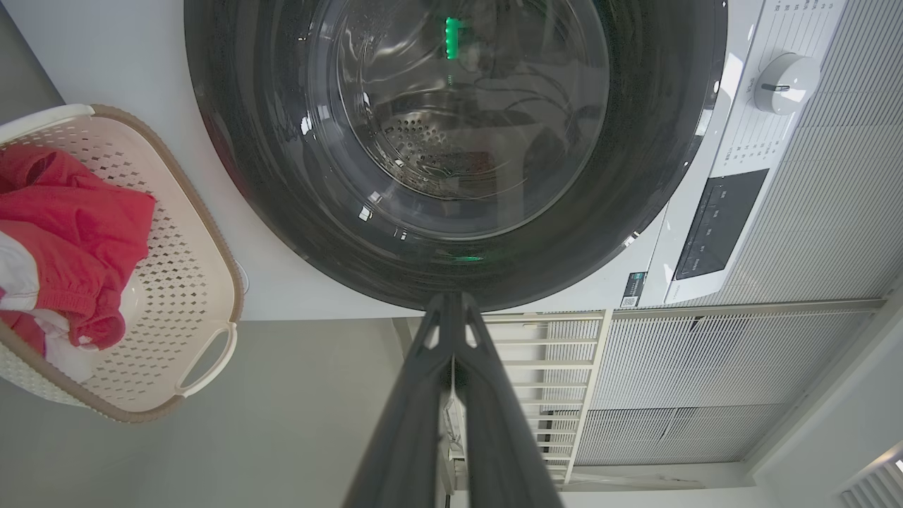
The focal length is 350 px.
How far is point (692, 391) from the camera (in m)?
1.751
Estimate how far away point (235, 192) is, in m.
0.419
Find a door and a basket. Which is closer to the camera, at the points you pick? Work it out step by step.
Door: pixel (451, 142), depth ≈ 40.2 cm
Basket: pixel (205, 311), depth ≈ 45.0 cm
Comparison: 40.2 < 45.0
Answer: door
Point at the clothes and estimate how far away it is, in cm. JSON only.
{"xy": [78, 233], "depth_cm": 29.3}
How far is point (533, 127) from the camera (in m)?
0.375
